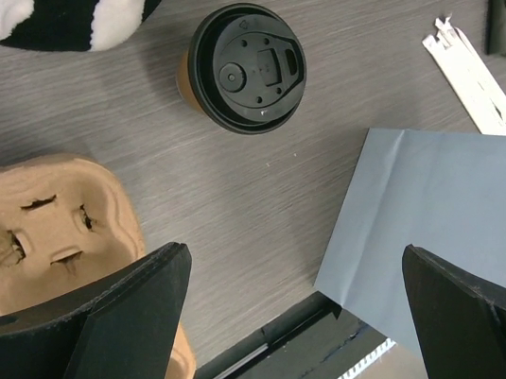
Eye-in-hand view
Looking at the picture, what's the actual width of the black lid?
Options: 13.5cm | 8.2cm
8.2cm
